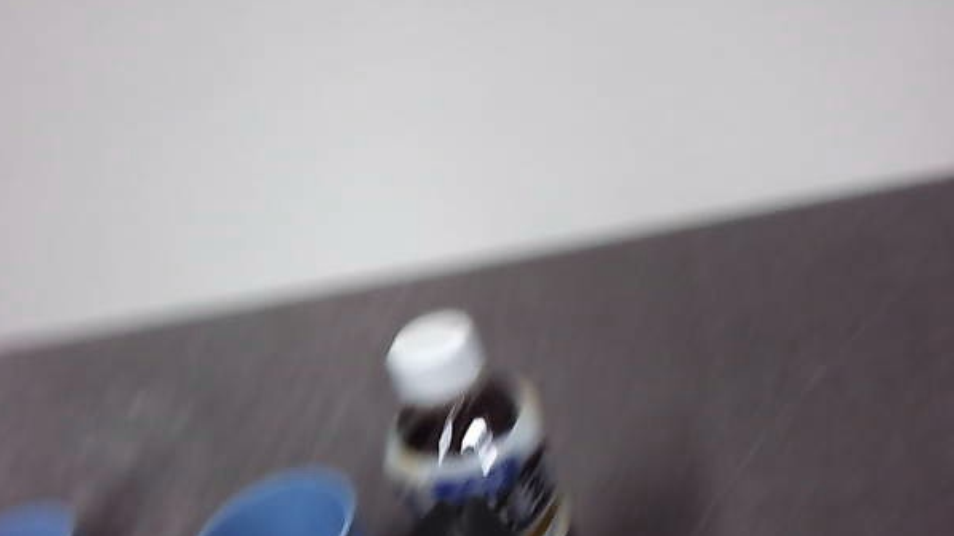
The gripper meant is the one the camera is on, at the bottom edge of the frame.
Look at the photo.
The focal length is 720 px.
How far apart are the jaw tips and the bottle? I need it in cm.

12.6 centimeters

